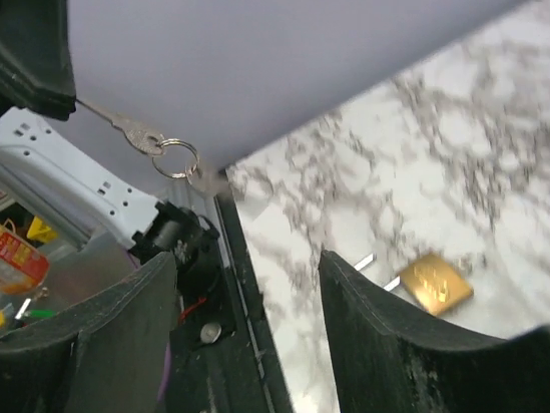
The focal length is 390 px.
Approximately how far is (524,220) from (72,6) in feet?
2.160

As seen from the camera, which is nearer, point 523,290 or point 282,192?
point 523,290

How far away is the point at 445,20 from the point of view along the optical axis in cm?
73.6

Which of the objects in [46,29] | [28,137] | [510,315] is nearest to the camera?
[46,29]

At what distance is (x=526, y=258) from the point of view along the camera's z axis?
0.415 metres

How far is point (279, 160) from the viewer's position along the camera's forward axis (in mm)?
699

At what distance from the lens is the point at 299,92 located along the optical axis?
0.744 metres

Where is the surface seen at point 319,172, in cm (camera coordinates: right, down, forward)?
(7.0, -5.4, 63.5)

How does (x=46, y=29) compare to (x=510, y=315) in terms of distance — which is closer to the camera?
(x=46, y=29)

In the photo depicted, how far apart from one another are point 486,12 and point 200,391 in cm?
81.6

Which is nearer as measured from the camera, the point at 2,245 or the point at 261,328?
the point at 261,328

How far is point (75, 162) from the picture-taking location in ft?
1.443

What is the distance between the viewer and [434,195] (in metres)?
0.513

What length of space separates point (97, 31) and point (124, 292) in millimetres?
612

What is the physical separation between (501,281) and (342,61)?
0.482 metres

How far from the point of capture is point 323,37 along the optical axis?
69.1 cm

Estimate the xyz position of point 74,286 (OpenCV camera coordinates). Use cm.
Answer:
(-36.9, 14.6, 70.7)

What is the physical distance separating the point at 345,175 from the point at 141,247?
31.6 cm

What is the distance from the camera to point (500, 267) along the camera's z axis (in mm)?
419

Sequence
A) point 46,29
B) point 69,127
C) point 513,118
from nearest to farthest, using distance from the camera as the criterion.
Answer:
point 46,29
point 513,118
point 69,127

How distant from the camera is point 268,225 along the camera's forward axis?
0.606 metres

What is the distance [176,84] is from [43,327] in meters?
0.649

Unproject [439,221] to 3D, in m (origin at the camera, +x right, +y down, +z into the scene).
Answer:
(0.201, 0.018, 0.487)
